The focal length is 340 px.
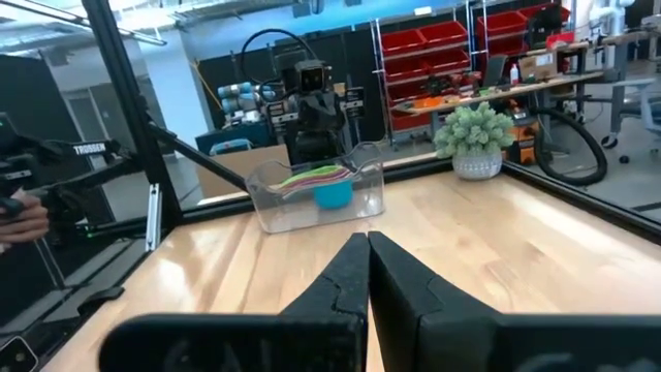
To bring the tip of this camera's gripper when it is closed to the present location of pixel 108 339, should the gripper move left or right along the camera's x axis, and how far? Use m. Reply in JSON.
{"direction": "left", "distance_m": 0.035}

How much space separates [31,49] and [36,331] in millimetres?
4587

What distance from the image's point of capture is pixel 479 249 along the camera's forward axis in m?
0.43

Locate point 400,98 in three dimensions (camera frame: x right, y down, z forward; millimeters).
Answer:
(753, -998, 3729)

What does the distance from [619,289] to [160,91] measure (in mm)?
4976

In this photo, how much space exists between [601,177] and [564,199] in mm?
2473

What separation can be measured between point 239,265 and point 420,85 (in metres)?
3.54

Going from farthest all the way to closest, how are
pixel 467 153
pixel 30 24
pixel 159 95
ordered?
pixel 159 95, pixel 30 24, pixel 467 153

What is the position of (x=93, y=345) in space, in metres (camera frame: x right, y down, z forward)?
(-0.286, 0.187, 0.399)

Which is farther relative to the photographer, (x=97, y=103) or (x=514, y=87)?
(x=97, y=103)

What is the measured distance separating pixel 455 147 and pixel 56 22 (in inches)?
182.56

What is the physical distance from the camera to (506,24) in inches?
136.59

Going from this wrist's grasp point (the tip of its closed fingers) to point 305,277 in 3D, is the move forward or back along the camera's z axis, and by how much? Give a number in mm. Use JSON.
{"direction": "forward", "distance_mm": 344}

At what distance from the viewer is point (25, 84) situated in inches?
90.92

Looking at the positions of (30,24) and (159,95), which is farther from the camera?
(159,95)

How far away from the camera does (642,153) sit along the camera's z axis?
2.67 metres

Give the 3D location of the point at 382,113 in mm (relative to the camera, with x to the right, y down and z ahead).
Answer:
(577, -866, 3859)

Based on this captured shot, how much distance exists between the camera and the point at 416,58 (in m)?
3.62

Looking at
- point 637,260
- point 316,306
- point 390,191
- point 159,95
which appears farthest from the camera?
point 159,95

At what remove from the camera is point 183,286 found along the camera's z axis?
49.3cm

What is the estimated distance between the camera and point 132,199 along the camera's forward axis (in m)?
3.20

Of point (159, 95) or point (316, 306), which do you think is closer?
point (316, 306)

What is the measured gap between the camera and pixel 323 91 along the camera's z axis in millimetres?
586

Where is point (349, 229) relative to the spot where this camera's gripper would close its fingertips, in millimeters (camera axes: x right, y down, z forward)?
(18, 50, 453)

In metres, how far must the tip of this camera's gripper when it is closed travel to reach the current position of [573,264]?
0.37

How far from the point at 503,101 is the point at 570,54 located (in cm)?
75.4

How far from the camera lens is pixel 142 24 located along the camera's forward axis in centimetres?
416.4
